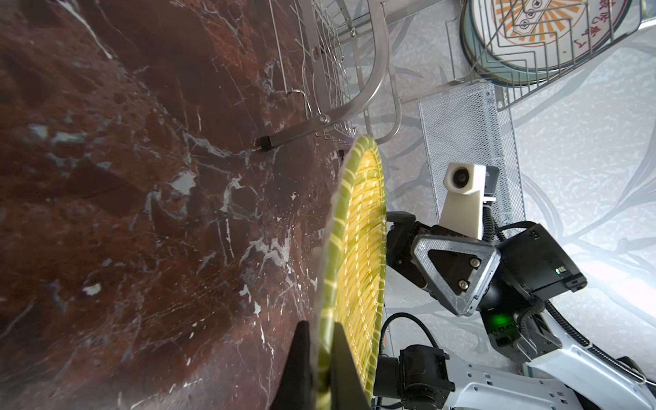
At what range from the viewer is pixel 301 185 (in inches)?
13.39

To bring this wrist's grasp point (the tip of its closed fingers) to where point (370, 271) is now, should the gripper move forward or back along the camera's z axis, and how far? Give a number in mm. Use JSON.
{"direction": "forward", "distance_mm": 76}

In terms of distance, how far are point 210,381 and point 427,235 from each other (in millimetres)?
195

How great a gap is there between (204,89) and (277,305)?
0.208 m

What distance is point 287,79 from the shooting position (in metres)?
0.355

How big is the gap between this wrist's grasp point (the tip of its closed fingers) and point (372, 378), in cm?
11.3

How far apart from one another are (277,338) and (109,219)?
0.592ft

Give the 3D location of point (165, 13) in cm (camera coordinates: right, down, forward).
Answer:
(-12.3, -13.6, 17.5)

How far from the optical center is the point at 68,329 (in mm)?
105

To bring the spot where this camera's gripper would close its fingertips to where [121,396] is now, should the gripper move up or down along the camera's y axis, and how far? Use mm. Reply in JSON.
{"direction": "down", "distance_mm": 42}

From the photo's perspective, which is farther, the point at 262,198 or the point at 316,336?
the point at 262,198

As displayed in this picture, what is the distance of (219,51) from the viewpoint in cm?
22.4

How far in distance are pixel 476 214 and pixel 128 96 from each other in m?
0.301

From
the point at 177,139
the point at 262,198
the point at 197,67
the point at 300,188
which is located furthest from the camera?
the point at 300,188

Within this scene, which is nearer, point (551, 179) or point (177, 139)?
point (177, 139)

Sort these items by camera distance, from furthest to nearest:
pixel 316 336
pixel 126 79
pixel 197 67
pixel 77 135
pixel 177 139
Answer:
pixel 197 67
pixel 177 139
pixel 126 79
pixel 77 135
pixel 316 336

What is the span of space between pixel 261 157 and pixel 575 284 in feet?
1.120

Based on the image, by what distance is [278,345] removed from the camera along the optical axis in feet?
0.788

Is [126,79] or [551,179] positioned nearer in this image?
[126,79]

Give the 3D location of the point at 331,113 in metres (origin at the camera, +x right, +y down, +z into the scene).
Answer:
(0.005, -0.085, 0.231)

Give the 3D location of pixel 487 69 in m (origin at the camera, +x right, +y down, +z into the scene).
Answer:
(0.256, -0.200, 0.366)

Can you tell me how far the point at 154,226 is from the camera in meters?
0.146

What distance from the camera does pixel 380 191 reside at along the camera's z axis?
0.173 metres

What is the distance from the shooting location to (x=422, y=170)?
68.3 cm

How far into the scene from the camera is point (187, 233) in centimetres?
16.5

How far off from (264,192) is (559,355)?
0.404 m

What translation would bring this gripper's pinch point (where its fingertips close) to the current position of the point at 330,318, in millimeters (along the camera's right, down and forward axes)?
(2, -16, -20)
